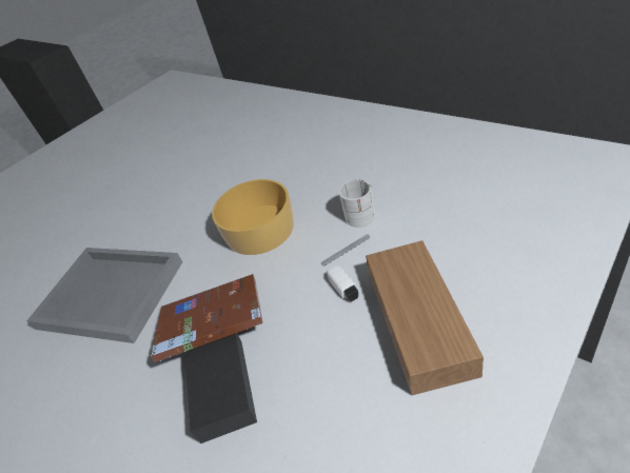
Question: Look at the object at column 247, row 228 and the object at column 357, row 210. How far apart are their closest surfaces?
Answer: 67 millimetres

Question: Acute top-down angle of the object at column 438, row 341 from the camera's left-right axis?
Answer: 80 deg

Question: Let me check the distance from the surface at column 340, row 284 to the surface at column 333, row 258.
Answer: 55 millimetres

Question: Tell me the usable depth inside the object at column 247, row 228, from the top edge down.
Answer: 44 millimetres

